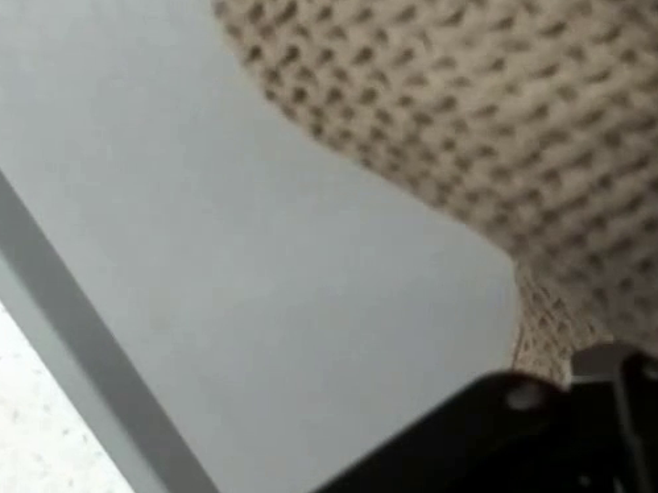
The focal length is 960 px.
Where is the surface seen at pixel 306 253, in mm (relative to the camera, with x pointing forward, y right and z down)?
(364, -7, 3)

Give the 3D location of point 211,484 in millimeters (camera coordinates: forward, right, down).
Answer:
(395, -44, 93)

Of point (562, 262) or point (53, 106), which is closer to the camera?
point (562, 262)

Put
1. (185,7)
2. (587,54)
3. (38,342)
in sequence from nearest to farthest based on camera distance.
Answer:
(587,54), (185,7), (38,342)

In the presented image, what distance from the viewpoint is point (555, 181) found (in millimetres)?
115

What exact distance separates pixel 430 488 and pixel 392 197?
0.825ft

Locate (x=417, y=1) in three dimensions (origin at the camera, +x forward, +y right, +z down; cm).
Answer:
(11.5, 1.1, -2.9)

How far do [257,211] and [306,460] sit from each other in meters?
0.10

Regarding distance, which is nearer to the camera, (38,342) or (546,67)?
(546,67)

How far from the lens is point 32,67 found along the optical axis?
1.202 ft

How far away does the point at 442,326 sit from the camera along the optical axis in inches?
14.15

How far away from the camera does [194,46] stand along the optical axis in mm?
352

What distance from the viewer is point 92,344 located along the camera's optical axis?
15.07 inches

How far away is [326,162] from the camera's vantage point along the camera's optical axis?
353 mm

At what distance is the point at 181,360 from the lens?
38.5 centimetres

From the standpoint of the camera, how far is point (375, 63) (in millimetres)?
119

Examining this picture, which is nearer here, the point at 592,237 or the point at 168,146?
the point at 592,237

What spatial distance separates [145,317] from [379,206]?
0.327 feet

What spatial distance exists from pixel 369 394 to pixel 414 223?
0.07m

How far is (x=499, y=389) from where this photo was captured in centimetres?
12.0

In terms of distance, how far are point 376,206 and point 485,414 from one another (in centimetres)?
24.0

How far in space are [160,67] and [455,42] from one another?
256 mm

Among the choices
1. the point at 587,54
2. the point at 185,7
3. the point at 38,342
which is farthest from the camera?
the point at 38,342
